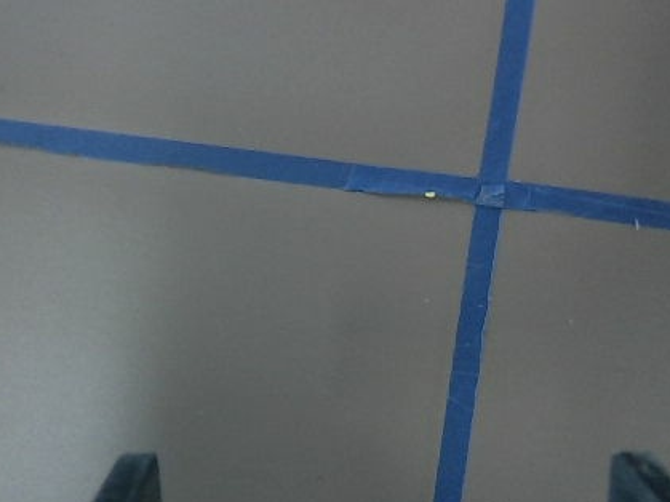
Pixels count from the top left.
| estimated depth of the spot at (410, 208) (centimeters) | 26.3 |
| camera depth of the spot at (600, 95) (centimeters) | 26.5 |
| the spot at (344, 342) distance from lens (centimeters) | 26.2 |
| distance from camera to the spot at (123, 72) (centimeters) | 26.3 |
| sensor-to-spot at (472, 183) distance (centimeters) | 26.4 |
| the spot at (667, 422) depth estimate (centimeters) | 26.2 |
